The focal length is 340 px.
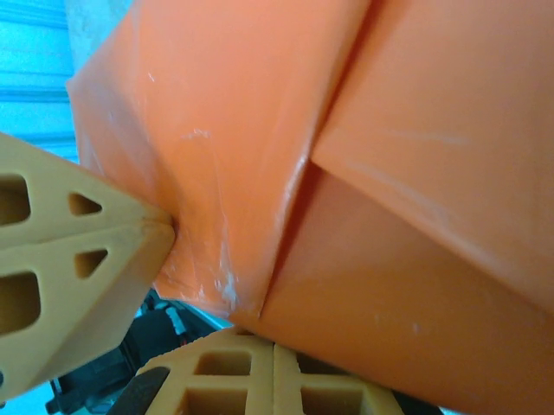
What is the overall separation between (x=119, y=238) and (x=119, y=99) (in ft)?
0.125

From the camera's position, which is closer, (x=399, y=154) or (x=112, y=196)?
(x=399, y=154)

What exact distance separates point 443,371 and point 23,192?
8.1cm

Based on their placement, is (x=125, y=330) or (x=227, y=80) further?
(x=125, y=330)

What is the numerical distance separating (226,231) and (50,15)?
663 mm

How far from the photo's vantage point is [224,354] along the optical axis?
73mm

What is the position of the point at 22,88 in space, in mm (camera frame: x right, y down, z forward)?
(-399, -185, 534)

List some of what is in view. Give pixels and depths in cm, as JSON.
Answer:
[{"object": "paper", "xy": [408, 224], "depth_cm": 3.7}]

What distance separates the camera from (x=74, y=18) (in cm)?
49.9

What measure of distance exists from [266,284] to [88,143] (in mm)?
82

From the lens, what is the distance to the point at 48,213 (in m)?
0.064

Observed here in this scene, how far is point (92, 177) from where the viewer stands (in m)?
0.069

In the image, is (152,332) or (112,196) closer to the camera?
(112,196)

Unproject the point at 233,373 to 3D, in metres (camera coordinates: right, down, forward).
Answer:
(-0.009, 0.037, 0.074)

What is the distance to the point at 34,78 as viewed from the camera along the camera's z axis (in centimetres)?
54.1

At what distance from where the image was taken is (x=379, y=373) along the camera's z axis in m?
0.052

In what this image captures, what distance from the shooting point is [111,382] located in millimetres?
341

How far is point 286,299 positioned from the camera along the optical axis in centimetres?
5.7
